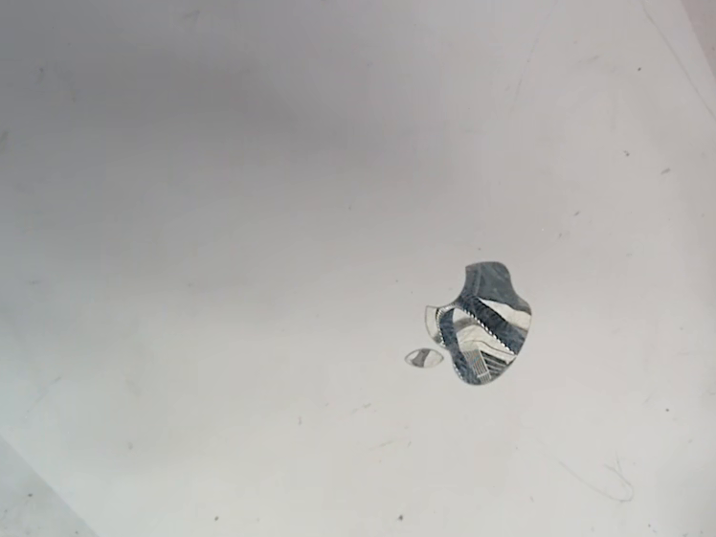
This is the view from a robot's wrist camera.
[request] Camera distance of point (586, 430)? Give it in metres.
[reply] roughly 0.197 metres
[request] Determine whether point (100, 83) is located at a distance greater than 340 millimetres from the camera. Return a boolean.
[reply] false
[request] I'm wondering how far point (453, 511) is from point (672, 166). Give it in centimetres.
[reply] roughly 12.5 centimetres
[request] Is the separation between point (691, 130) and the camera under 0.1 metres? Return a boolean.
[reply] false
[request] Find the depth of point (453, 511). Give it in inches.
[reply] roughly 7.3 inches
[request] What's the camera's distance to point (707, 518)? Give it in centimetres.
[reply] roughly 21.7 centimetres
